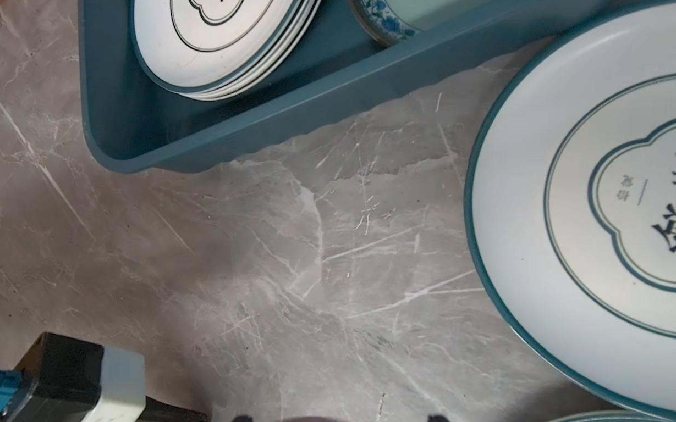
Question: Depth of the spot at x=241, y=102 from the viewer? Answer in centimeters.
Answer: The depth of the spot at x=241, y=102 is 29.1cm.

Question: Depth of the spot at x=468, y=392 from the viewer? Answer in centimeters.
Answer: The depth of the spot at x=468, y=392 is 20.5cm.

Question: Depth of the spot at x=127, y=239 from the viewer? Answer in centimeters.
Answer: The depth of the spot at x=127, y=239 is 33.4cm.

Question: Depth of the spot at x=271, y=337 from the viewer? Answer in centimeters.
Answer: The depth of the spot at x=271, y=337 is 26.0cm.

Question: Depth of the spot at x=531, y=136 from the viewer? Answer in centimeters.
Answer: The depth of the spot at x=531, y=136 is 20.1cm.

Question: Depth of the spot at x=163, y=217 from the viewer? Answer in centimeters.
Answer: The depth of the spot at x=163, y=217 is 31.9cm.

